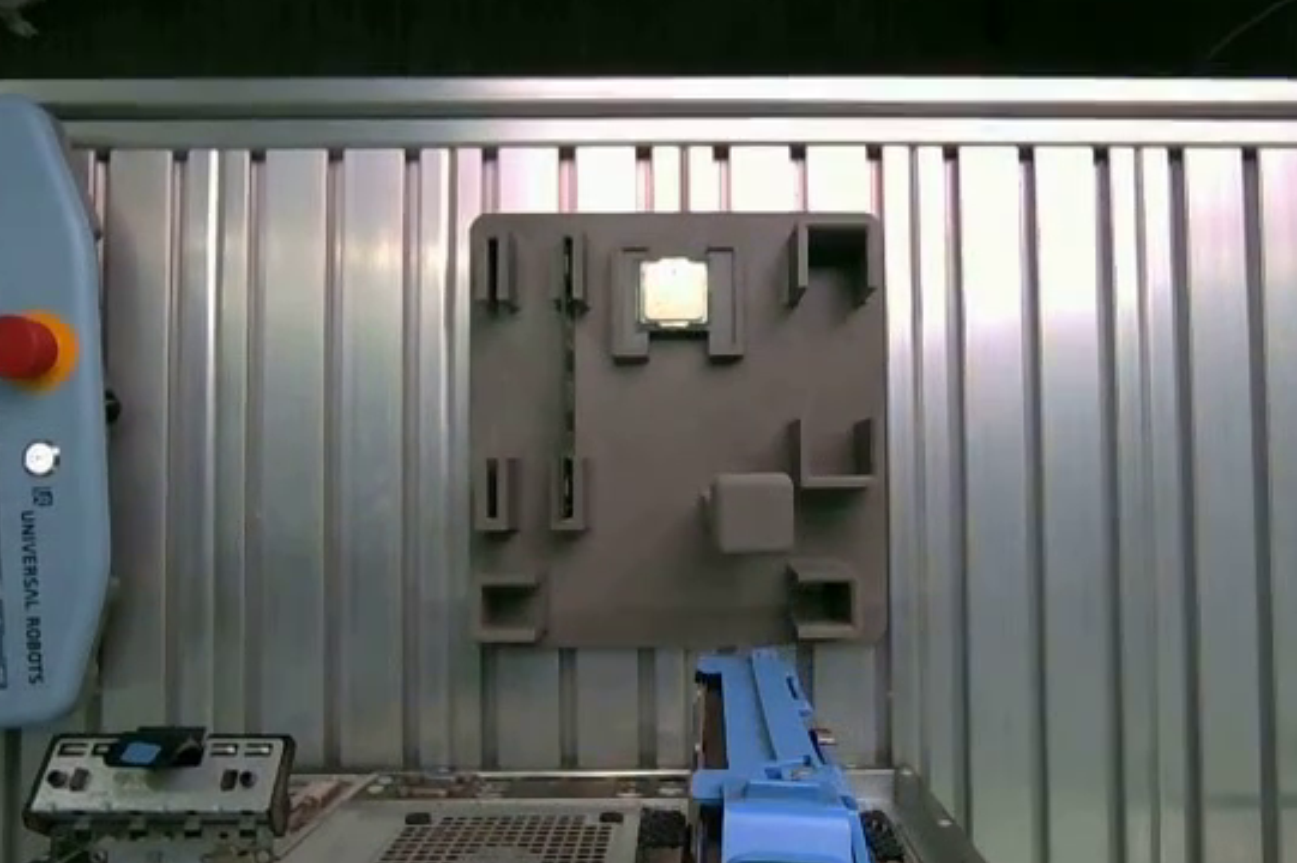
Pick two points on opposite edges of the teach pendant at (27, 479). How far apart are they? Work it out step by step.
Actual span: about 29.0 cm
Edges: (27, 101), (27, 725)
Span in pixels = 725 - 101 = 624 px
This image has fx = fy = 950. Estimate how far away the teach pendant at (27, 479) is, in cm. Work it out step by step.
Distance from the camera = focal length * actual span / span in pixels = 950 * 29.0 / 624 = 44.2 cm
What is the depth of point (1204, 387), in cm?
49.0
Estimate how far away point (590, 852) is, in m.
0.36
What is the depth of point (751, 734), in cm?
17.7
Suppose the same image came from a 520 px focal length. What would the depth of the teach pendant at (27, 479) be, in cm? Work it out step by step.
Distance from the camera = focal length * actual span / span in pixels = 520 * 29.0 / 624 = 24.2 cm
